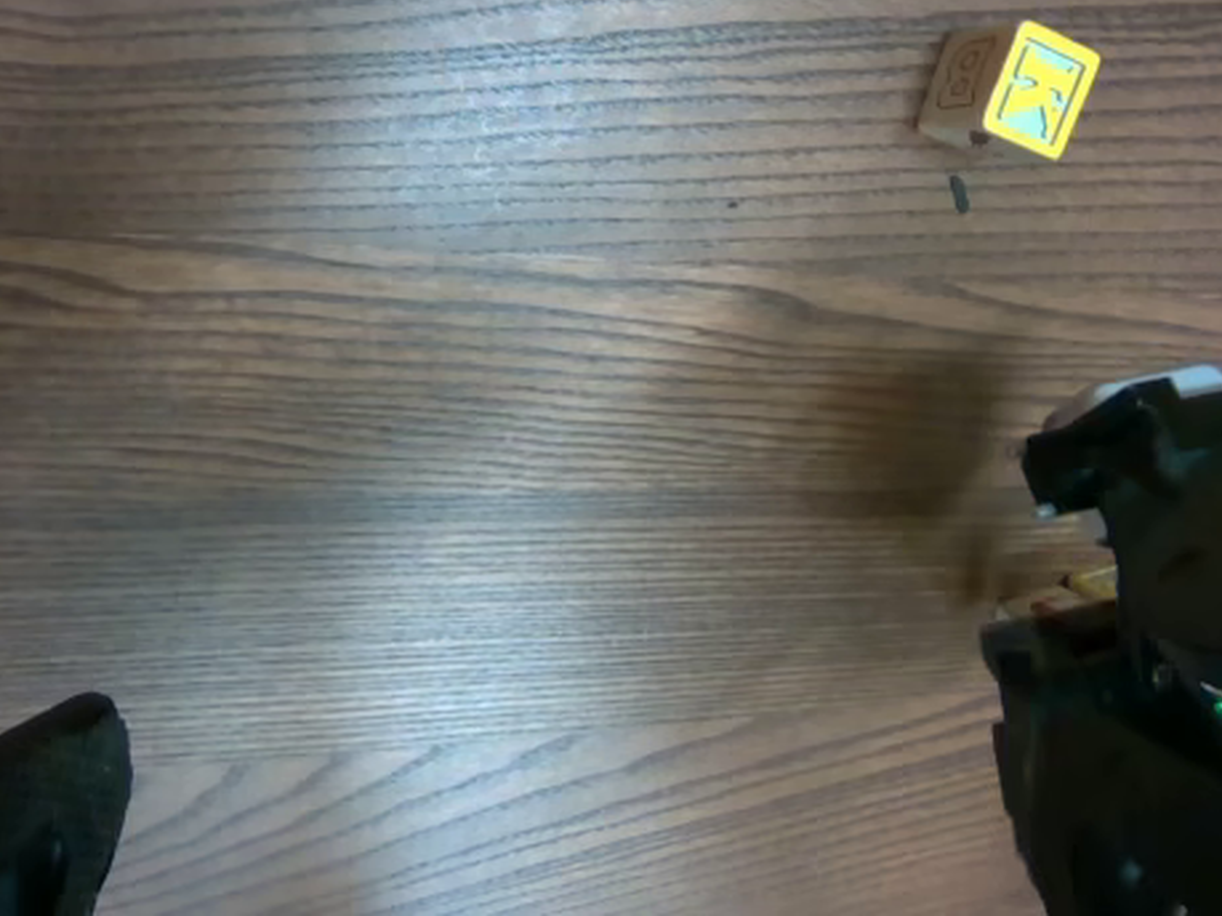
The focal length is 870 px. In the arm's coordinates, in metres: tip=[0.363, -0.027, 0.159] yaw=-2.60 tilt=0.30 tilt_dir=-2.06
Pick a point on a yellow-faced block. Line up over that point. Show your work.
Yellow-faced block: at (1015, 75)
Spot straight below the gripper: (415, 386)
Gap right in the picture ≈ 0.162 m
Gap up in the picture ≈ 0.086 m
Picture right, in the arm's axes = (cos(yaw), sin(yaw)) = (cos(-2.60), sin(-2.60)) = (-0.857, -0.516)
Picture up, in the arm's axes = (-sin(yaw), cos(yaw)) = (0.516, -0.857)
Move = gap right × picture right + gap up × picture up = 0.162 × (-0.857, -0.516) + 0.086 × (0.516, -0.857) = (-0.094, -0.157) m
Target = tip + move = (0.363, -0.027) + (-0.094, -0.157) = (0.269, -0.184) m
Distance to move = √((-0.094)² + (-0.157)²) = 0.183 m
Lined up already (within 0.02 m)? 0.183 ≥ 0.02, so no
